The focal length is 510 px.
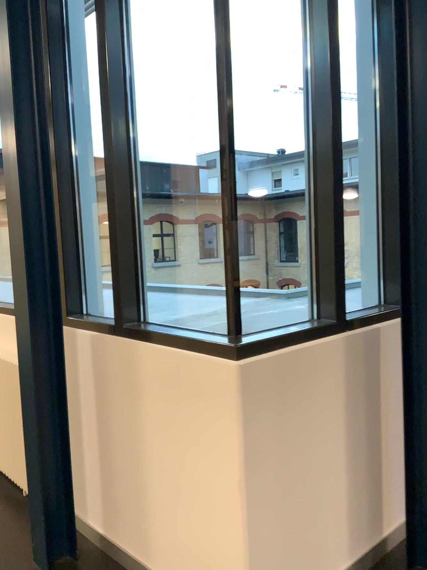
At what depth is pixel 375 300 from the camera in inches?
101

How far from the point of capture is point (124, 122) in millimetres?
2166

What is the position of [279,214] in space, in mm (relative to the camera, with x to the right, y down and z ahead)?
(283, -305, 2183)

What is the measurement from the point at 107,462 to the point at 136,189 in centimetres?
128

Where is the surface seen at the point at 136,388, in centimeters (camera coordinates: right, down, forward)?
(-33, 44, 218)

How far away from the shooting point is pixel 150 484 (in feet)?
7.11

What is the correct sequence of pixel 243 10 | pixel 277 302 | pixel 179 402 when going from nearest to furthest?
pixel 179 402 < pixel 277 302 < pixel 243 10

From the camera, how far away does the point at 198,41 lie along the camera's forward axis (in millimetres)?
4406

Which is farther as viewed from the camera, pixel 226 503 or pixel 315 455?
pixel 315 455

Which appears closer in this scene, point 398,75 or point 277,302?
point 398,75

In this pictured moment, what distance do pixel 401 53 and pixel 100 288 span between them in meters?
1.78

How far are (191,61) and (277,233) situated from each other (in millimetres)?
2844

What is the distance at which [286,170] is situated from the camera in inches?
86.3

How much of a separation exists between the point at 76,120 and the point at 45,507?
1.90 meters

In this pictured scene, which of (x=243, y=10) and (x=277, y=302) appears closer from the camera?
(x=277, y=302)

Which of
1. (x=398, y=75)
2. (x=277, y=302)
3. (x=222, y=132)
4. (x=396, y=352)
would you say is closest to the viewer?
(x=222, y=132)

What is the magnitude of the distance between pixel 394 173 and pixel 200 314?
1.02m

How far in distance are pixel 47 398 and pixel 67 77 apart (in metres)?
1.59

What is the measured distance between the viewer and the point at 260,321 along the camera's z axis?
8.41 feet

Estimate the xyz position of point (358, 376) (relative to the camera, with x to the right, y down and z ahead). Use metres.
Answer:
(0.61, 0.39, 2.18)

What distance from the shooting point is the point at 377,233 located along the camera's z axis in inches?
99.4

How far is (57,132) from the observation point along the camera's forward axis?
2537 mm

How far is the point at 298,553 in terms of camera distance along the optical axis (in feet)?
6.38
